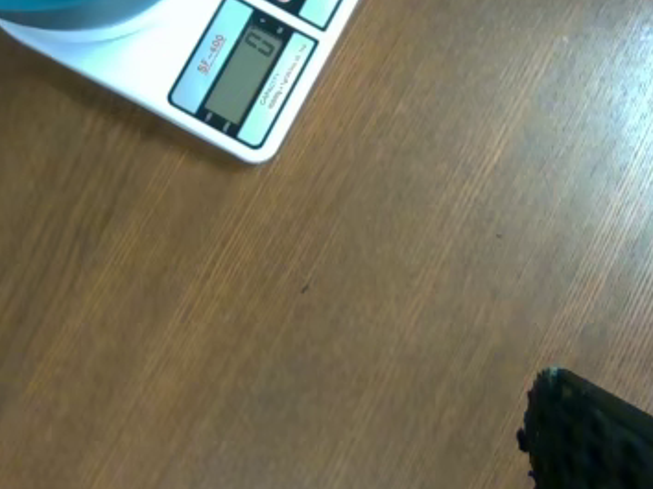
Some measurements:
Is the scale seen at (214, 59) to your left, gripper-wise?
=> Yes
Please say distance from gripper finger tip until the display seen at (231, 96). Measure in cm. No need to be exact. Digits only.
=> 23
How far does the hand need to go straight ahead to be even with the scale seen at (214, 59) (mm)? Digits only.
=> 241
